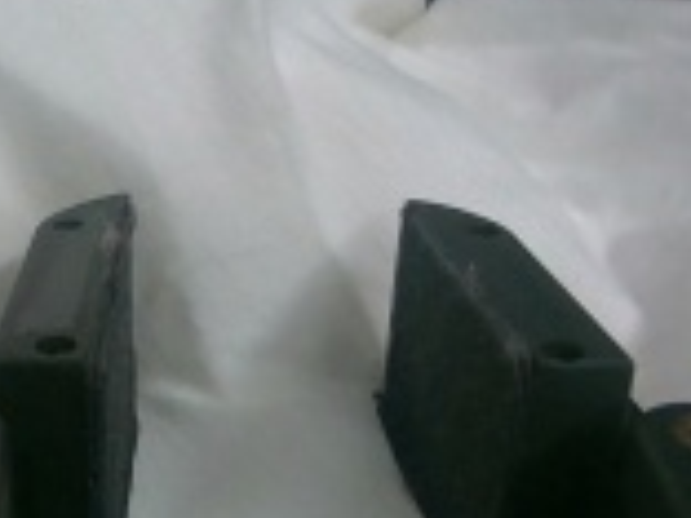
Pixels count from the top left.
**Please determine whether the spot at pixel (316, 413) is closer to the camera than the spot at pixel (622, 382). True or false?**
False.

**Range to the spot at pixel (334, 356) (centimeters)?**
13.0 cm.

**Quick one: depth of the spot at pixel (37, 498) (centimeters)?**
7.9 cm.

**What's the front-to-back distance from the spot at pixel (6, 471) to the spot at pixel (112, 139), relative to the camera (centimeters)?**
6.5 cm.

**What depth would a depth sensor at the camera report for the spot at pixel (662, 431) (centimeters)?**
7.9 cm.

